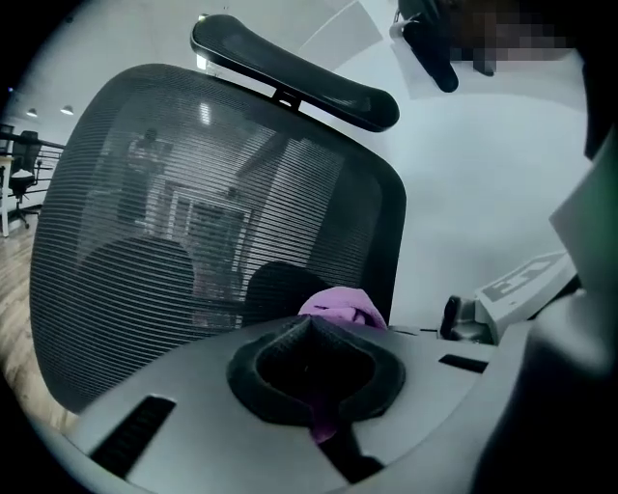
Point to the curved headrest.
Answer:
[299, 83]

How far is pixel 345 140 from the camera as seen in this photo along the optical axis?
0.238 m

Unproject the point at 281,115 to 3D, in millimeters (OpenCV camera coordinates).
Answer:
(-41, -205, 182)

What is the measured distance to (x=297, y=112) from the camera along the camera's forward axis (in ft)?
0.641

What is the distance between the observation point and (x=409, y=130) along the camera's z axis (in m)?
0.329

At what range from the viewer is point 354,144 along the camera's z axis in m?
0.249

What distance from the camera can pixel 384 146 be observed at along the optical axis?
0.323 m

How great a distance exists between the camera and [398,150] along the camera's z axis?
1.113 ft

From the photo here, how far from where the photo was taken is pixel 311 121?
208mm

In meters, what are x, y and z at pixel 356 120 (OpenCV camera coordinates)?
(0.081, -0.205, 0.188)

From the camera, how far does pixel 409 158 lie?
1.069 feet
